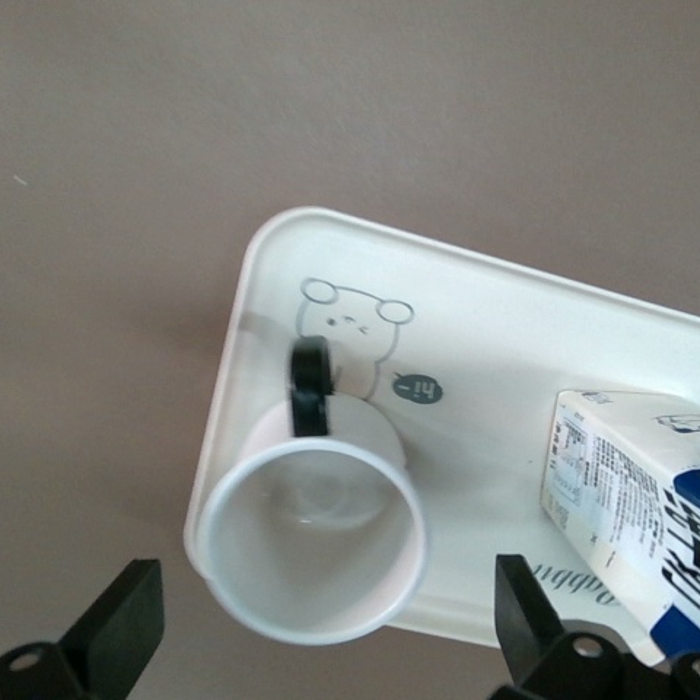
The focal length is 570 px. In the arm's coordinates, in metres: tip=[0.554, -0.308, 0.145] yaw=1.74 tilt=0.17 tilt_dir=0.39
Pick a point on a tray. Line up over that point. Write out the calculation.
Tray: pixel (461, 341)
Where the gripper would land: (337, 415)
Error right in the image ≈ 0.066 m
Error up in the image ≈ 0.032 m
Image right, in the arm's axes = (cos(yaw), sin(yaw)) = (cos(1.74), sin(1.74)) = (-0.168, 0.986)
Image up, in the arm's axes = (-sin(yaw), cos(yaw)) = (-0.986, -0.168)
Move = error right * image right + error up * image up = 0.066 * (-0.168, 0.986) + 0.032 * (-0.986, -0.168) = (-0.043, 0.060) m
Goal = tip + move = (0.554, -0.308) + (-0.043, 0.060) = (0.511, -0.248) m
Distance to move = sqrt((-0.043)^2 + 0.060^2) = 0.074 m
Lined up before the move (within 0.02 m)? 0.074 >= 0.02, so no
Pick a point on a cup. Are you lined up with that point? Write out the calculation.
Cup: pixel (315, 533)
Where the gripper would land: (337, 415)
Error right in the image ≈ -0.014 m
Error up in the image ≈ -0.072 m
Image right, in the arm's axes = (cos(yaw), sin(yaw)) = (cos(1.74), sin(1.74)) = (-0.168, 0.986)
Image up, in the arm's axes = (-sin(yaw), cos(yaw)) = (-0.986, -0.168)
Move = error right * image right + error up * image up = -0.014 * (-0.168, 0.986) + (-0.072) * (-0.986, -0.168) = (0.073, -0.002) m
Goal = tip + move = (0.554, -0.308) + (0.073, -0.002) = (0.627, -0.310) m
Distance to move = sqrt(0.073^2 + (-0.002)^2) = 0.073 m
Lined up (within 0.02 m)? 0.073 >= 0.02, so no
